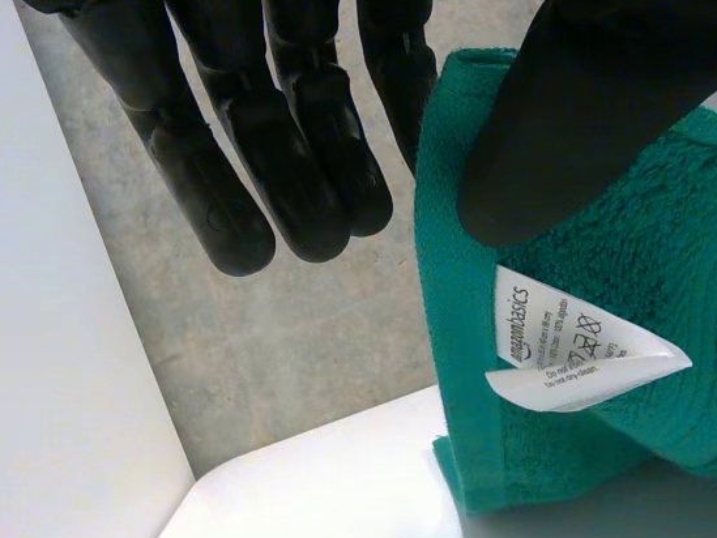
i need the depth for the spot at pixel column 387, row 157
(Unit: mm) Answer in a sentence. The spot at pixel column 387, row 157 appears at a camera distance of 597mm.
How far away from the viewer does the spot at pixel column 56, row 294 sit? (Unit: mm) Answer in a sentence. The spot at pixel column 56, row 294 sits 474mm from the camera.
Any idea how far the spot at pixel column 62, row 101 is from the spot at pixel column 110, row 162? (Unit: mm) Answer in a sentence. distance from the spot at pixel column 62, row 101 to the spot at pixel column 110, row 162 is roughly 87mm
